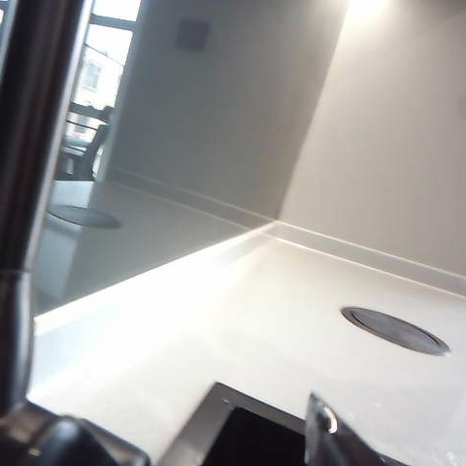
Query: Project the fingertip-to-faucet pipe seen at (16, 194) vector onto the approach axis: how long is it in centimeters?
Result: 7.0
Query: Looking at the wrist feed, should the fingers be moved up or down to point at the faucet pipe seen at (16, 194)?
Result: up
Query: In image terms, is the faucet pipe seen at (16, 194) left of the end effector?
Result: Yes
